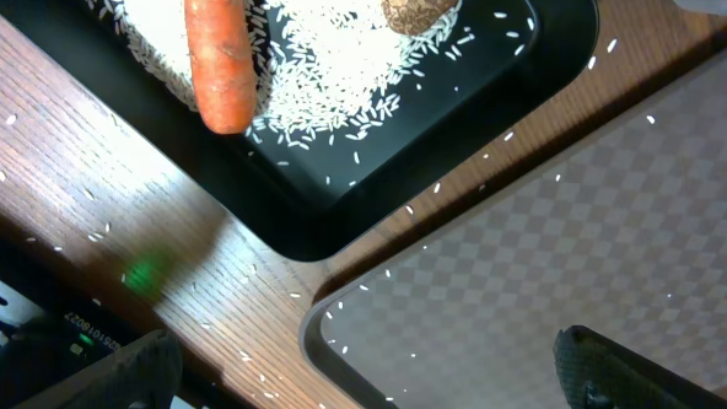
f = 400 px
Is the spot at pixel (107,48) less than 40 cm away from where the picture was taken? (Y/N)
Y
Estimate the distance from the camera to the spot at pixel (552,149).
Approx. 23.0 cm
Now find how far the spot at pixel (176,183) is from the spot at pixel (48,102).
Approx. 7.6 cm
